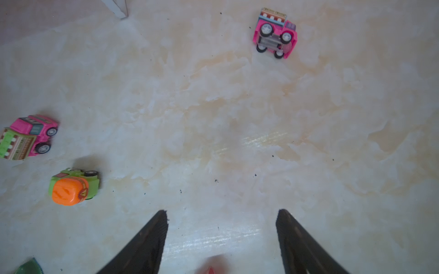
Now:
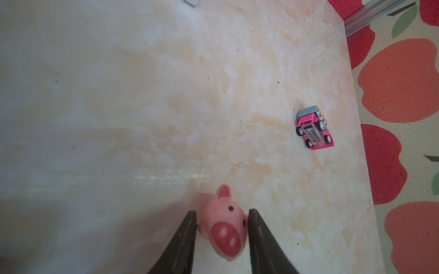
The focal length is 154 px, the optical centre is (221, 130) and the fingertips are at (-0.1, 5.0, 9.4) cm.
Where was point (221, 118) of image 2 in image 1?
[167, 82]
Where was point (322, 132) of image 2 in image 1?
[275, 35]
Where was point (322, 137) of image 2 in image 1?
[279, 41]
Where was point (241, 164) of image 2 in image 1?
[192, 107]
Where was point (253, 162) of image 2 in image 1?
[204, 102]
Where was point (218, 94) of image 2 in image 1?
[160, 66]
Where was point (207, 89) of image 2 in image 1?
[152, 67]
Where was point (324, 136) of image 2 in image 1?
[280, 38]
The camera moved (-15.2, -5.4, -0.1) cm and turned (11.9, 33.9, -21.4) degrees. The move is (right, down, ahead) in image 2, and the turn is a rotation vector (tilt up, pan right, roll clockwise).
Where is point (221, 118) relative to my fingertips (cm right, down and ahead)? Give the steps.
Match in image 1: (167, 82)
Lens distortion: small
Corrected for the turn = (167, 82) rotated by (-11.9, -33.9, 21.4) degrees = (61, 58)
Shift in x = 61 - 221 = -160 px
Pixels from centre = 61 - 221 = -160 px
Depth = (focal length · move right - pixels from centre · move ahead) / shift = (154 · (-15.2) - (-160) · (-0.1)) / (-160) = (-2340.8 - 16) / (-160) = -2356.8 / (-160) = 14.7 cm
Right of the camera = (x - centre x) · depth / focal length = (221 - 221) · 14.7 / 154 = 0.0 cm
Down from the camera = (y - centre y) · depth / focal length = (118 - 130) · 14.7 / 154 = -1.1 cm
From the fingertips = (right, down, depth) - fingertips = (0.0, -1.1, 14.7) - (-0.1, 5.0, 9.4) = (0.1, -6.1, 5.3) cm
If I closed now, would that point be between the fingertips? no
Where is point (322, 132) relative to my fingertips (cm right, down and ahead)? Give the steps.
Match in image 1: (275, 35)
Lens distortion: small
Corrected for the turn = (275, 35) rotated by (-11.9, -33.9, 21.4) degrees = (203, 85)
Shift in x = 203 - 322 = -119 px
Pixels from centre = 203 - 221 = -18 px
Depth = (focal length · move right - pixels from centre · move ahead) / shift = (154 · (-15.2) - (-18) · (-0.1)) / (-119) = (-2340.8 - 1.8) / (-119) = -2342.6 / (-119) = 19.7 cm
Right of the camera = (x - centre x) · depth / focal length = (322 - 221) · 19.7 / 154 = 12.9 cm
Down from the camera = (y - centre y) · depth / focal length = (132 - 130) · 19.7 / 154 = 0.3 cm
From the fingertips = (right, down, depth) - fingertips = (12.9, 0.3, 19.7) - (-0.1, 5.0, 9.4) = (13.0, -4.7, 10.3) cm
If I closed now, would that point be between the fingertips? no
